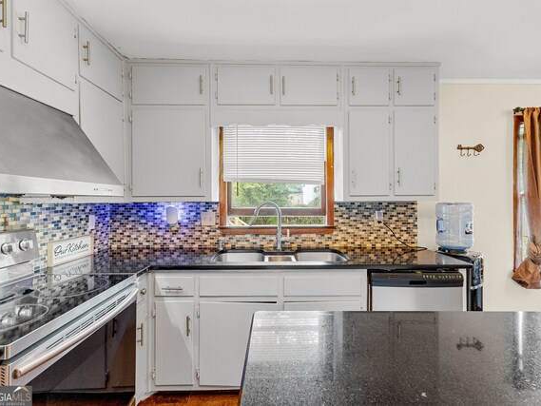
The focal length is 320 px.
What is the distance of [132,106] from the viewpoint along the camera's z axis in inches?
97.8

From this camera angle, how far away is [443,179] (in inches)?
114

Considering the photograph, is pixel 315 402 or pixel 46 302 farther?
pixel 46 302

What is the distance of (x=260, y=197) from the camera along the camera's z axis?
290cm

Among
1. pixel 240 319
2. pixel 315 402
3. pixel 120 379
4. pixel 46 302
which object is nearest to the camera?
pixel 315 402

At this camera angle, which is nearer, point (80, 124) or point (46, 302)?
point (46, 302)

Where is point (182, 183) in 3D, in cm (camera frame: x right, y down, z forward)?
(-68, -15, 250)

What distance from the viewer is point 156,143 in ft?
8.19

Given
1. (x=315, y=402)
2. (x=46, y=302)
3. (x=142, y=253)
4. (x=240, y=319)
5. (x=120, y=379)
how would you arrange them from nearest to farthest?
(x=315, y=402) → (x=46, y=302) → (x=120, y=379) → (x=240, y=319) → (x=142, y=253)

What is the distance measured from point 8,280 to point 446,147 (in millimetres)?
3277

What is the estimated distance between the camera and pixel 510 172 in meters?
2.89

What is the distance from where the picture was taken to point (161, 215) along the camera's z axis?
2.77 metres

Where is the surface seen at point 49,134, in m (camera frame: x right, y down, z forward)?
(-1.03, -0.32, 1.54)

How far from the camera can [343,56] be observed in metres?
2.45

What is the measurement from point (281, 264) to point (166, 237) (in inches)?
44.8

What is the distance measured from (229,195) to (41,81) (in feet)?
5.17

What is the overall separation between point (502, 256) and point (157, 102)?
10.6 ft

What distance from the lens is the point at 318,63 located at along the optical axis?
2506mm

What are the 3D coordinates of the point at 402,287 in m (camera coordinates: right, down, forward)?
(0.87, 0.56, 2.12)

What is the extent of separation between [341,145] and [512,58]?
1.46 m

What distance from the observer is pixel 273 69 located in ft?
8.21

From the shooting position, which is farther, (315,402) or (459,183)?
(459,183)

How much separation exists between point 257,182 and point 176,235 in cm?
83
